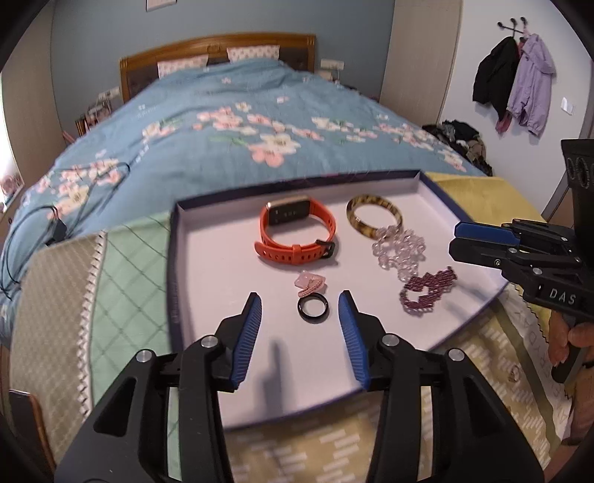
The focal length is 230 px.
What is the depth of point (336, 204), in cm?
23.8
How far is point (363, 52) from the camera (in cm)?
171.4
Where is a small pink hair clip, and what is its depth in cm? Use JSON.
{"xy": [310, 282], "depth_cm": 16.8}
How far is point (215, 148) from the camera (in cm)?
40.7
